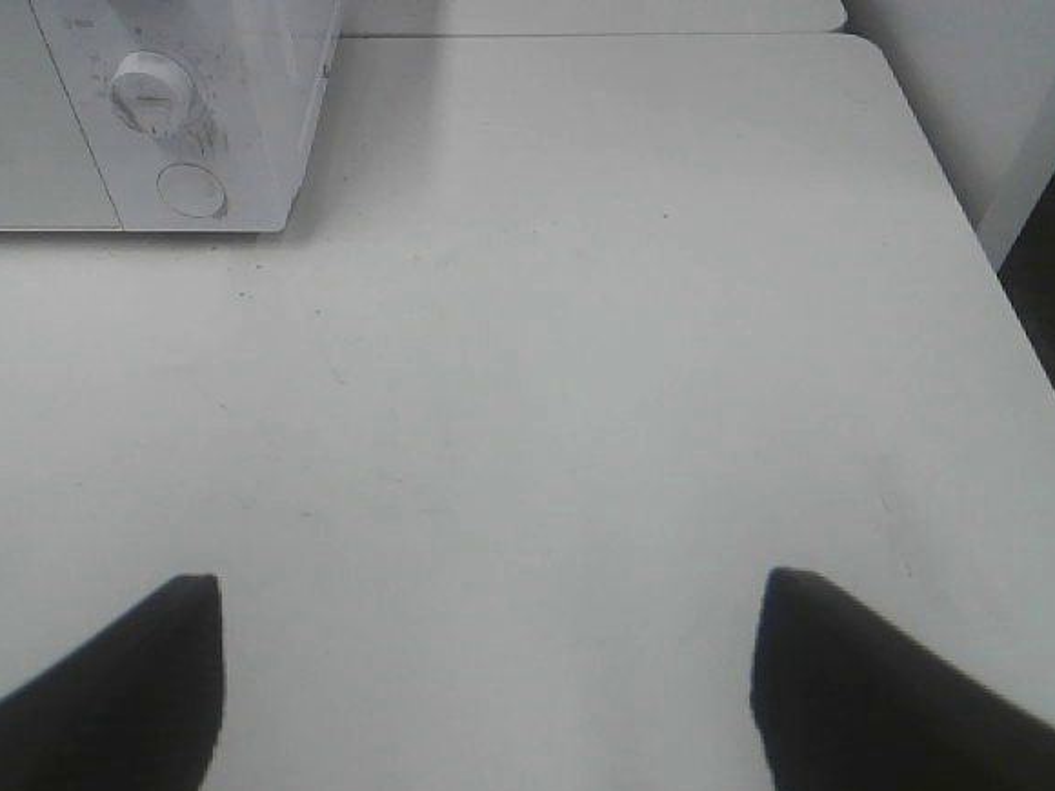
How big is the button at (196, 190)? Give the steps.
Real span ≈ 3.6 cm
Endpoints: (159, 190), (224, 190)
Apparent span = 224 - 159 = 65 px
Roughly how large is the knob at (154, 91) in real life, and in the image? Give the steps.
Real span ≈ 4.0 cm
Endpoints: (124, 122), (181, 66)
Apparent span = sqrt((181 - 124)^2 + (122 - 66)^2) = 80 px
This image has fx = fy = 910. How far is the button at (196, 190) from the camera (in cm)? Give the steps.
Depth = focal length * real span / apparent span = 910 * 3.6 / 65 = 50.4 cm
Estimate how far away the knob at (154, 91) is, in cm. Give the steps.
Depth = focal length * real span / apparent span = 910 * 4.0 / 80 = 45.5 cm
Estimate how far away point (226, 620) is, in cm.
38.4
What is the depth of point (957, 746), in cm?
7.7
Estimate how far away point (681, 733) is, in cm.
34.8
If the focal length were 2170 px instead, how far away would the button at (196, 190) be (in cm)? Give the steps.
Depth = focal length * real span / apparent span = 2170 * 3.6 / 65 = 120.2 cm
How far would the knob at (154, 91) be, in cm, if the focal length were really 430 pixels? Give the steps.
Depth = focal length * real span / apparent span = 430 * 4.0 / 80 = 21.5 cm
